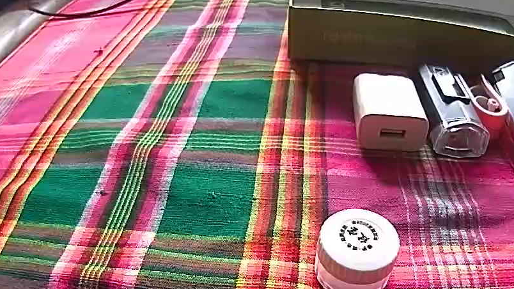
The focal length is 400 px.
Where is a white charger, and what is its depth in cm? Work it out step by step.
Position in the image: (391, 119)
Edges: (354, 111), (424, 111)
Apparent span = 424 − 354 = 70 px
Real span ≈ 3.3 cm
Distance from the camera = focal length × real span ÷ apparent span = 400 × 3.3 ÷ 70 = 18.9 cm
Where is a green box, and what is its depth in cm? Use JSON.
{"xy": [355, 13], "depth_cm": 21.1}
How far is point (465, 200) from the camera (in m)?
0.166
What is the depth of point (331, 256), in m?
0.122
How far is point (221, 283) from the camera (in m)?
0.133
